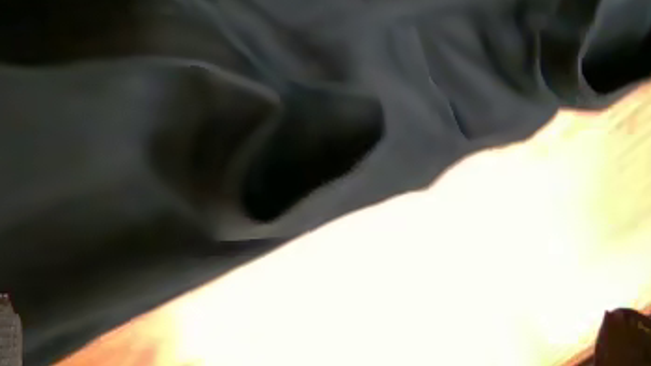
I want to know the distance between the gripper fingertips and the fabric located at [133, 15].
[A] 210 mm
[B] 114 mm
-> B
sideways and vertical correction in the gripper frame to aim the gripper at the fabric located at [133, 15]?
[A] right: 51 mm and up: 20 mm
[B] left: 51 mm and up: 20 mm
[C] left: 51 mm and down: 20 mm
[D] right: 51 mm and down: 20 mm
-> B
